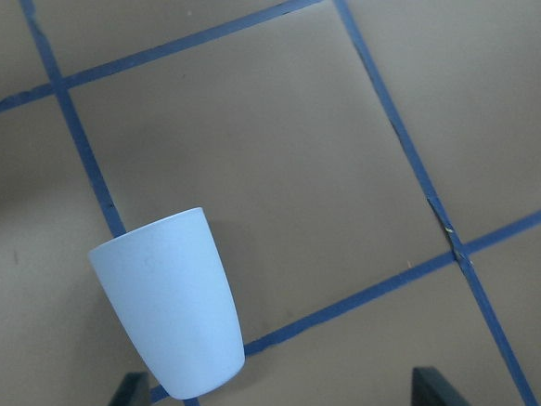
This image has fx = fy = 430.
Question: Would the cup remain out ahead of the end effector after it moves 4.8cm forward? Yes or no?
Answer: yes

Question: does the tool need to go right to center on the cup
Yes or no?
Answer: no

Question: My camera shows the cup; should I move up or down in this frame to point straight at it?
Answer: Up, as the camera sees it.

